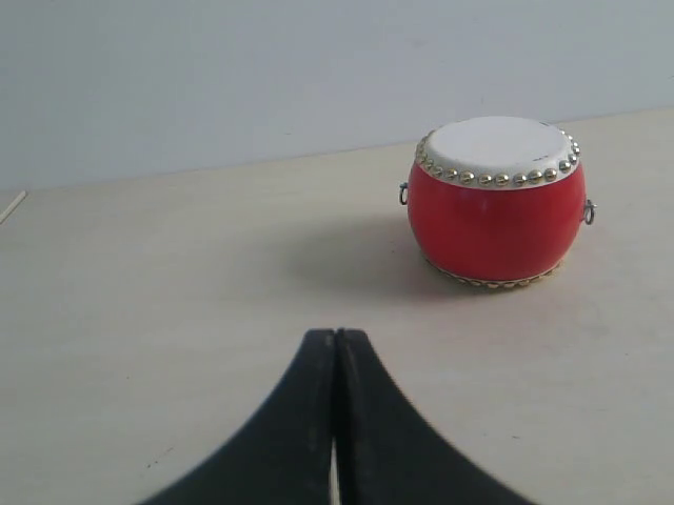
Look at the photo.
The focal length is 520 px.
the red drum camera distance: 37 cm
